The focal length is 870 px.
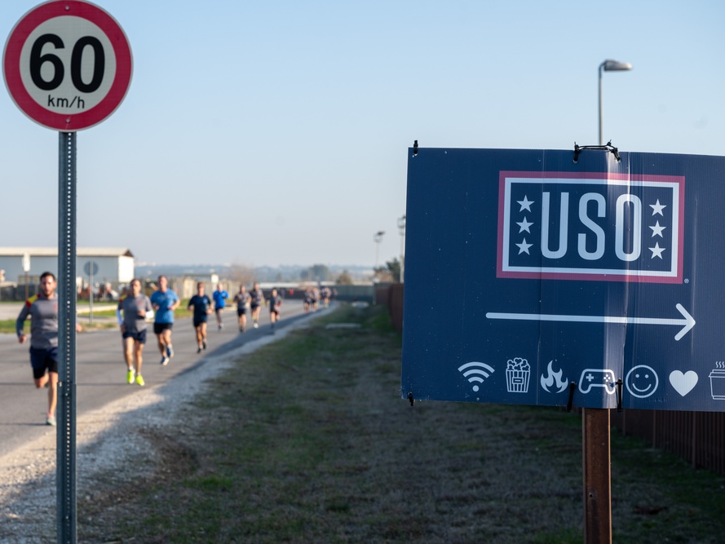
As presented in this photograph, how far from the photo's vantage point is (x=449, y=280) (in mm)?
3354

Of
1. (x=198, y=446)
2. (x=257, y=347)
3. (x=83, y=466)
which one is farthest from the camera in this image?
(x=257, y=347)

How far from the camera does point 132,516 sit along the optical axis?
6491 millimetres

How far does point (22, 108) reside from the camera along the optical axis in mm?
3576

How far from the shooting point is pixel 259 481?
805cm

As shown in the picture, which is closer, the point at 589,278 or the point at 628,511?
the point at 589,278

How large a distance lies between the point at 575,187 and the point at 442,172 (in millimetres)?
505

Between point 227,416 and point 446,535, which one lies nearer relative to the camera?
point 446,535

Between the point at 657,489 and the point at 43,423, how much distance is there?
22.9 feet

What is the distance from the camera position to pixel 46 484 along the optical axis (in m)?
7.16

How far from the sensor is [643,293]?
331cm

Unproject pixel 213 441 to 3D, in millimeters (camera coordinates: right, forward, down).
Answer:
(-1747, 10159, 1986)

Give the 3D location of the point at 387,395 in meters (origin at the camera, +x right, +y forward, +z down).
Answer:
(0.45, 15.45, 2.20)

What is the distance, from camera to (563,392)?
10.9 ft

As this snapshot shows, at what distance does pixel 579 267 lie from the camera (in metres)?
3.31

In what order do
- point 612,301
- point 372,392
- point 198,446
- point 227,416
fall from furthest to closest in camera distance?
point 372,392 > point 227,416 > point 198,446 > point 612,301

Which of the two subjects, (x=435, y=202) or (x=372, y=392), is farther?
(x=372, y=392)

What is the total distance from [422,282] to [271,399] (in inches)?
453

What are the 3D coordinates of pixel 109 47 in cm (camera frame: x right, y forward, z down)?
(-105, 361, -93)

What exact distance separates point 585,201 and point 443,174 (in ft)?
1.79

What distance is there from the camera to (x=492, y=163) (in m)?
3.34

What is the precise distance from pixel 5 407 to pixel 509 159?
10.3 metres

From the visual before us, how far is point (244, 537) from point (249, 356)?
637 inches
